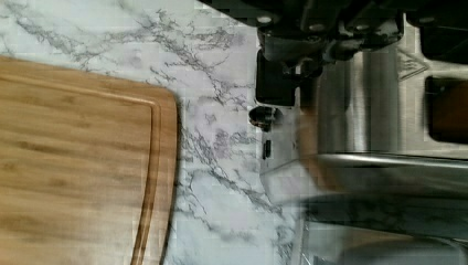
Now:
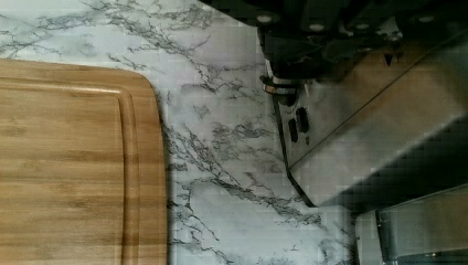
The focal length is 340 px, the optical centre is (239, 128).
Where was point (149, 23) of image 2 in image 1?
[183, 42]
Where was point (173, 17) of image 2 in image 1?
[202, 38]
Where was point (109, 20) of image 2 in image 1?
[154, 38]
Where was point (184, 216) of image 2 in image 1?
[186, 194]
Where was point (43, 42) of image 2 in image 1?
[106, 53]
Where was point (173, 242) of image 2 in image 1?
[176, 209]
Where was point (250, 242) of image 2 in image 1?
[227, 218]
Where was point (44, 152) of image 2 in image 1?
[101, 141]
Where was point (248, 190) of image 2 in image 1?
[233, 182]
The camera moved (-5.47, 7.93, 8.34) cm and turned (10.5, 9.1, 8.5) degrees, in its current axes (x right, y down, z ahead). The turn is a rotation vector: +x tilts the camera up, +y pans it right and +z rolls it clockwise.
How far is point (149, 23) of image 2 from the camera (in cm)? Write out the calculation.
Same point in image 1: (183, 42)
Lens distortion: small
Corrected for the turn = (183, 42) rotated by (-10.5, -9.1, -8.5) degrees = (120, 117)
Shift in y = 117 - 23 = 94 px
Pixels from centre = 117 - 128 = -11 px
Depth = (focal length * move down - pixels from centre * move ahead) / shift = (340 * 7.93 - (-11) * 8.34) / 94 = (2696.2 - (-91.74)) / 94 = 2787.94 / 94 = 29.7 cm
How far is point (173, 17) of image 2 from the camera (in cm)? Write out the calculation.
Same point in image 1: (202, 38)
Lens distortion: small
Corrected for the turn = (202, 38) rotated by (-10.5, -9.1, -8.5) degrees = (139, 111)
Shift in y = 111 - 17 = 94 px
Pixels from centre = 111 - 128 = -17 px
Depth = (focal length * move down - pixels from centre * move ahead) / shift = (340 * 7.93 - (-17) * 8.34) / 94 = (2696.2 - (-141.78)) / 94 = 2837.98 / 94 = 30.2 cm
